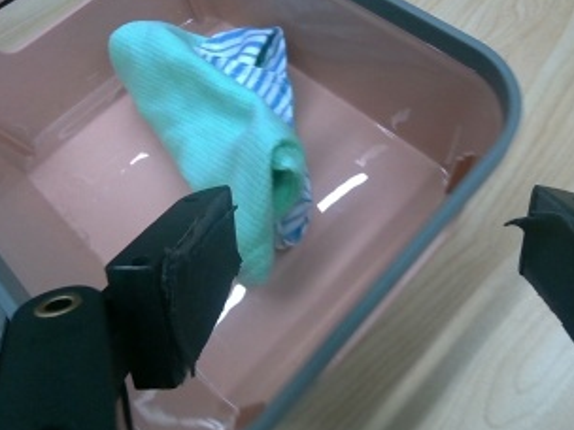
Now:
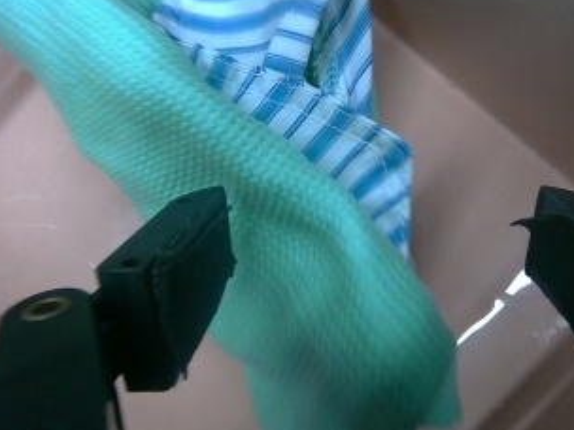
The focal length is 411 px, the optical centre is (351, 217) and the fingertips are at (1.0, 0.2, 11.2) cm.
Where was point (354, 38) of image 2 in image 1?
[279, 61]
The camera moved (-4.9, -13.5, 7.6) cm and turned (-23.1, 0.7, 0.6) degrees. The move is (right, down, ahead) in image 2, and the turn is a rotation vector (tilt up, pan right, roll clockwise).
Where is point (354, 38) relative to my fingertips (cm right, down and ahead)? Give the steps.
In image 1: (279, 61)
Lens distortion: small
With the camera's turn undone = (279, 61) rotated by (23.1, -0.7, -0.6) degrees = (248, -178)
Parallax in y = -178 − 38 = -216 px
Pixels from centre = -178 − 217 = -395 px
Depth = (focal length × move down − pixels from centre × move ahead) / parallax = (411 × (-13.5) − (-395) × 7.6) / (-216) = (-5548.5 − (-3002)) / (-216) = -2546.5 / (-216) = 11.8 cm
Right of the camera = (x − centre x) × depth / focal length = (354 − 351) × 11.8 / 411 = 0.1 cm
Down from the camera = (y − centre y) × depth / focal length = (38 − 217) × 11.8 / 411 = -5.1 cm
From the fingertips = (right, down, depth) − fingertips = (0.1, -5.1, 11.8) − (1.0, 0.2, 11.2) = (-0.9, -5.3, 0.6) cm
Between the fingers? no
